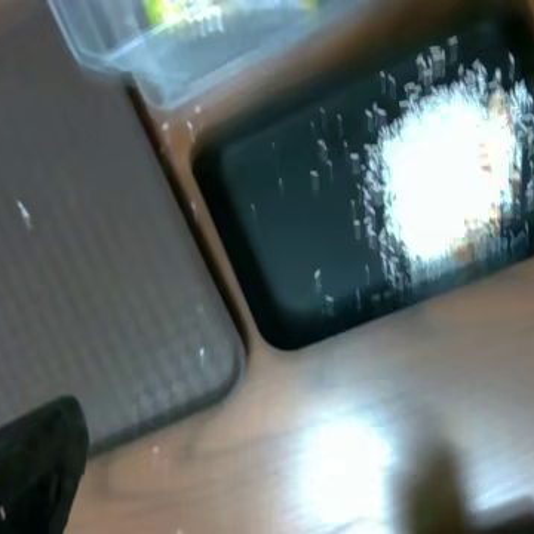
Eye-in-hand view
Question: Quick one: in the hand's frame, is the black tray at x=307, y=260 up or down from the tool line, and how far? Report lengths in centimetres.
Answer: Move the gripper 9.3 cm down.

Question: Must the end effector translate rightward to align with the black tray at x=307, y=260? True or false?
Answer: false

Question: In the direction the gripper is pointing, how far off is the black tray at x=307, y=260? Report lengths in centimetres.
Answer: Around 29.7 cm to go.

